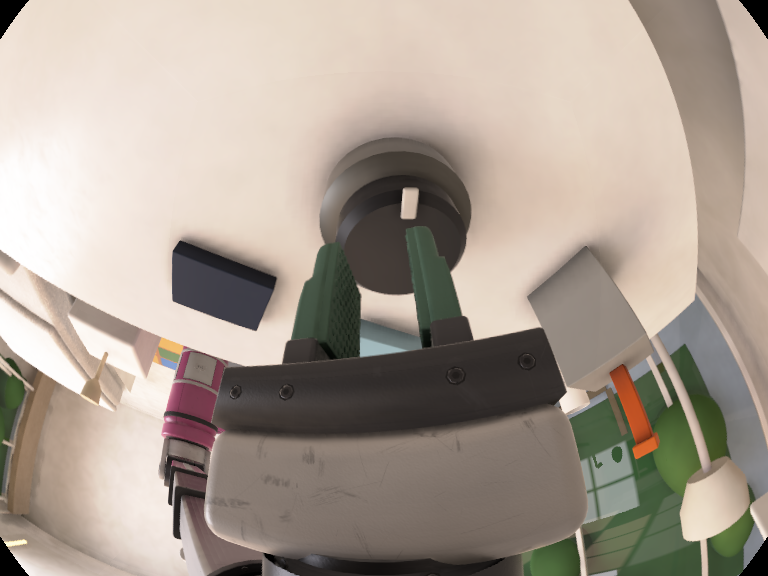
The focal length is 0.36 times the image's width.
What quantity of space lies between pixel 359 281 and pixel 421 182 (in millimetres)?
82

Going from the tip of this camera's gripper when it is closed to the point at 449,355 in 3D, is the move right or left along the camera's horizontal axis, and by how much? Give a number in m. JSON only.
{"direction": "right", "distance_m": 0.017}

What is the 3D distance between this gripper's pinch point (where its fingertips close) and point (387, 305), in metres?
0.207

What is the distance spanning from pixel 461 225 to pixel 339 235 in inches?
3.15

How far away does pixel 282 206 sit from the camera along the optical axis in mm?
226

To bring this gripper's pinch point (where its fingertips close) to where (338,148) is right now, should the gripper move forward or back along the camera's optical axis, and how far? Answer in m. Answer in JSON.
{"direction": "forward", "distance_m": 0.063}

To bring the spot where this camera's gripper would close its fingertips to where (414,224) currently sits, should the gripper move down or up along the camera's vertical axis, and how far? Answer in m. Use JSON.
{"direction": "up", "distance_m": 0.029}

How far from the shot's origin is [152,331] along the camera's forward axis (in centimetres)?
34.6

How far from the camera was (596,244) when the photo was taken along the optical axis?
28.3 centimetres

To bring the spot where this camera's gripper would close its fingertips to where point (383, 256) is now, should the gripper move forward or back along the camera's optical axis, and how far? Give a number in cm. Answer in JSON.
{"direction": "forward", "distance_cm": 5.3}

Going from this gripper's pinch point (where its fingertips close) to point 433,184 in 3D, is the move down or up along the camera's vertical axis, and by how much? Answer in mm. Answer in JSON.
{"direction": "up", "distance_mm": 58}

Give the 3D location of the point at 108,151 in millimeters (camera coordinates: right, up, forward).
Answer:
(-265, 131, 145)

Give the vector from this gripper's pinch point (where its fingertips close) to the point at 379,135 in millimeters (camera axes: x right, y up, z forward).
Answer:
(-2, 106, 58)

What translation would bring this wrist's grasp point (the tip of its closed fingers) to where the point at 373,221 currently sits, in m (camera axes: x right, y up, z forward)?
(-0.005, 0.029, 0.032)

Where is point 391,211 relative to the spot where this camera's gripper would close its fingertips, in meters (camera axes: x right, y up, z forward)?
(0.006, 0.035, 0.028)

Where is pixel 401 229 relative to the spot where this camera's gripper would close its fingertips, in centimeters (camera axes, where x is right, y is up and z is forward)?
(1.2, 2.6, 3.8)

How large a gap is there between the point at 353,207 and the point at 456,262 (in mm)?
82

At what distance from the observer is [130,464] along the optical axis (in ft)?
8.232

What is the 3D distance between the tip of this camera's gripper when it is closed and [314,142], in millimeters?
128

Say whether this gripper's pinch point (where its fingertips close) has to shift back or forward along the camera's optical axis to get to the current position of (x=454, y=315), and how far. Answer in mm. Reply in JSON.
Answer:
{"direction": "back", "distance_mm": 51}
